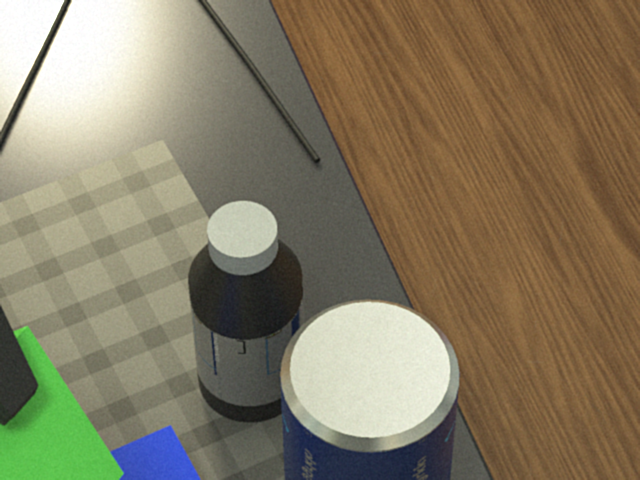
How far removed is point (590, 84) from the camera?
1.92 m

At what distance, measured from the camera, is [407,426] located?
817 millimetres

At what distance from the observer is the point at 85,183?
1.03 m

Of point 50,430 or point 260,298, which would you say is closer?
point 50,430

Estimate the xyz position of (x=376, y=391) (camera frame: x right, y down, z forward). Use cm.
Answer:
(2.3, 6.2, 82.7)

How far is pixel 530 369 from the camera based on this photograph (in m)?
1.73

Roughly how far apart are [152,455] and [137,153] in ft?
0.72

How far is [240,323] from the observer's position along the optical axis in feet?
2.88

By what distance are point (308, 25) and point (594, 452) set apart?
53.4 centimetres

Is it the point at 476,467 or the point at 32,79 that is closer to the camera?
the point at 476,467

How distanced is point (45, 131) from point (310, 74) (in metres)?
0.89

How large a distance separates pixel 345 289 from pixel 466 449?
106mm

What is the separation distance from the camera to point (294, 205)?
3.351 feet

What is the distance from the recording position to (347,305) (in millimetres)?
852

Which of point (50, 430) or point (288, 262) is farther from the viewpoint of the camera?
point (288, 262)

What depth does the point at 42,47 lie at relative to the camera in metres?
1.08

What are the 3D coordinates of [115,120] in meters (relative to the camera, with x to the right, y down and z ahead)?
(-0.107, -0.062, 1.055)

